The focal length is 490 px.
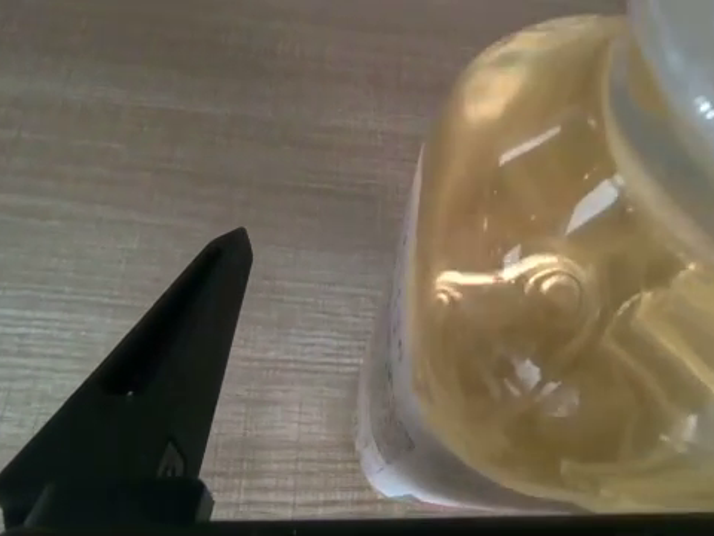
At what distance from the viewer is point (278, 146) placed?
0.21 metres

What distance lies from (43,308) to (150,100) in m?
0.10

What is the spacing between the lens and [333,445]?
16.5 centimetres

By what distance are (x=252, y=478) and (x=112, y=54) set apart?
187 millimetres

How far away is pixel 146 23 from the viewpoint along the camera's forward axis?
23.0 cm

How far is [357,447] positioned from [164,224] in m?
0.11

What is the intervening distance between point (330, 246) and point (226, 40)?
0.12 metres

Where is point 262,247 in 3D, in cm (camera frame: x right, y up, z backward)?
(-3.6, 0.8, -19.2)

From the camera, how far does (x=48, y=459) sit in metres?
0.07

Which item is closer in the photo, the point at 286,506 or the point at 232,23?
the point at 286,506

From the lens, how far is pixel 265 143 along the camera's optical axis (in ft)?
0.69

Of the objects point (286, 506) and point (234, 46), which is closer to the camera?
point (286, 506)

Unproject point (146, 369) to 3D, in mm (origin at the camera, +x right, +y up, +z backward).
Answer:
(-34, -16, -81)

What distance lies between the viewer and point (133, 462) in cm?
7.1

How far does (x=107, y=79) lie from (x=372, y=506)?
201 mm

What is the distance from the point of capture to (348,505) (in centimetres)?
15.9

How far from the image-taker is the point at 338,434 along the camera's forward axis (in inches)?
6.56

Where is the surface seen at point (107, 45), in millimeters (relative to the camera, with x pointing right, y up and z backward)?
(-109, 98, -222)

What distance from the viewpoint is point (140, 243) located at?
18.7 cm

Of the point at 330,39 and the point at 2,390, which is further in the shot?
the point at 330,39

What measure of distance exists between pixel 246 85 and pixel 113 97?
0.177 ft
